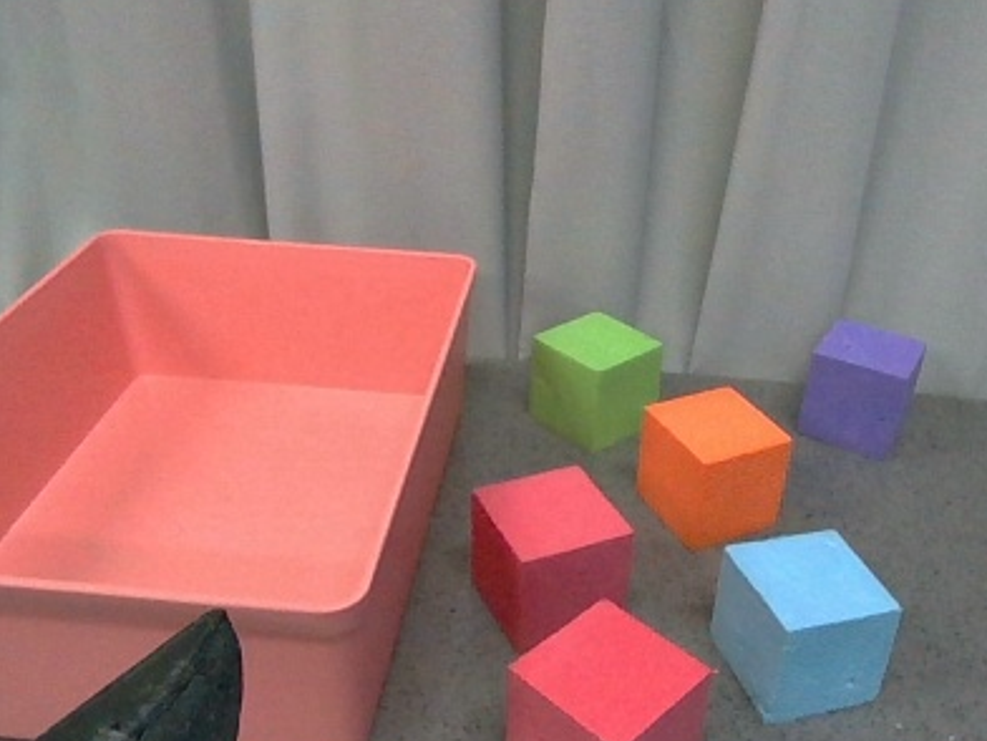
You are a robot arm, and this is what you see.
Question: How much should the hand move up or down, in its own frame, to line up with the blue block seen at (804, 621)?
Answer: Down: 20.6 centimeters

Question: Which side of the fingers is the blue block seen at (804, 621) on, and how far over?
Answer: Right: 9.5 centimeters

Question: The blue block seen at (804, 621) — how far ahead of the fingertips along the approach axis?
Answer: 26.0 centimeters

